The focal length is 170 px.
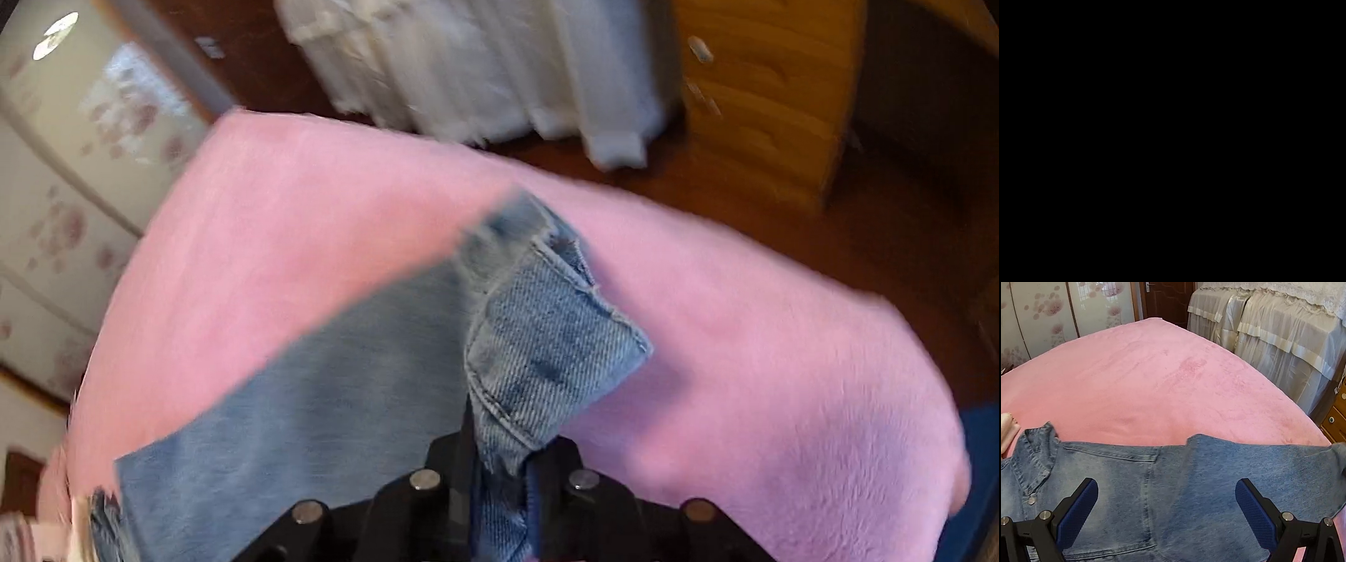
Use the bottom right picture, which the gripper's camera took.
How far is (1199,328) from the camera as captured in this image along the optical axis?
1537 millimetres

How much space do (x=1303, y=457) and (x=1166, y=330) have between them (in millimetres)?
904

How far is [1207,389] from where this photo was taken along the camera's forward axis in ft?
1.377

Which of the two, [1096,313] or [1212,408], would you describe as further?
[1096,313]

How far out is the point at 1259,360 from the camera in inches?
36.92

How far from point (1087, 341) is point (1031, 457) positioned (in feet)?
3.060

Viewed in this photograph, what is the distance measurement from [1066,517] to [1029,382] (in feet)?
2.926

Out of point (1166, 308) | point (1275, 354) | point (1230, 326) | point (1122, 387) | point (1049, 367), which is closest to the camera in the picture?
point (1122, 387)

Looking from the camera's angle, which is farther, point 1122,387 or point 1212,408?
point 1122,387

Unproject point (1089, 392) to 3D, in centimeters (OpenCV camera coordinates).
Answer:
(-25.0, -9.3, 45.4)

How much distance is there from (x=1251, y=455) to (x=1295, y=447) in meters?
0.114

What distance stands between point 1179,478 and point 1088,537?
167 mm

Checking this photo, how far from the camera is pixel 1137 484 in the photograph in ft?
0.805

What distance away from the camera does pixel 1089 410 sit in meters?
0.389

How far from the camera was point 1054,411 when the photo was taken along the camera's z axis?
40.6 cm

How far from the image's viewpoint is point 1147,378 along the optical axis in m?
0.475

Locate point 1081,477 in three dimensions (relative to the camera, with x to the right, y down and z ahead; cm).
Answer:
(-16.1, 9.6, 25.4)

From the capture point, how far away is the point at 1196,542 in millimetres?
172

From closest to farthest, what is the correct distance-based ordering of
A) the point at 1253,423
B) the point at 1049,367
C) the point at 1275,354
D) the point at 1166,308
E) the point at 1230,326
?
1. the point at 1253,423
2. the point at 1049,367
3. the point at 1275,354
4. the point at 1230,326
5. the point at 1166,308

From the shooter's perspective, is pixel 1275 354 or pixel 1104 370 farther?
pixel 1275 354

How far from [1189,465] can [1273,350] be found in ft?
3.243

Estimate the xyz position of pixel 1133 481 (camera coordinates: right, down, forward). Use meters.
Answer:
(-0.064, 0.093, 0.251)

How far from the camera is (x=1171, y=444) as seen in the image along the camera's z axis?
0.303m
